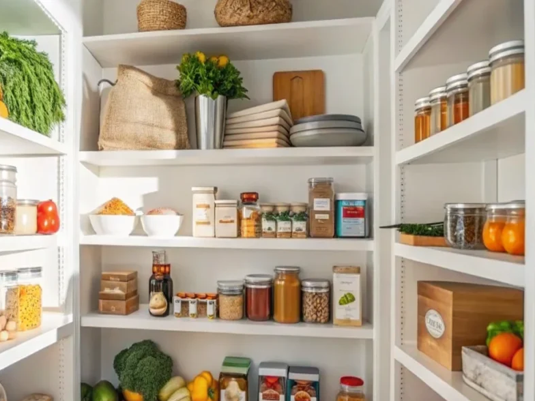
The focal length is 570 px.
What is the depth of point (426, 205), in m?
1.562
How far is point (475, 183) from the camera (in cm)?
157.6
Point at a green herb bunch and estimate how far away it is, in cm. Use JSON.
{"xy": [18, 77], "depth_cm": 160.1}
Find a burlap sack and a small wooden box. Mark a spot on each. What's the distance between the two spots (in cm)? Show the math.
Burlap sack: pixel (143, 114), depth ~ 189.2 cm
Small wooden box: pixel (461, 316), depth ~ 131.4 cm
Difference in the image plane ~ 99.3 cm
Depth difference = 189.2 - 131.4 = 57.8 cm
Straight-line distance = sqrt(difference in the image plane**2 + depth difference**2) = sqrt(99.3**2 + 57.8**2) = 114.9 cm
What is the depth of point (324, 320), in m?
1.826
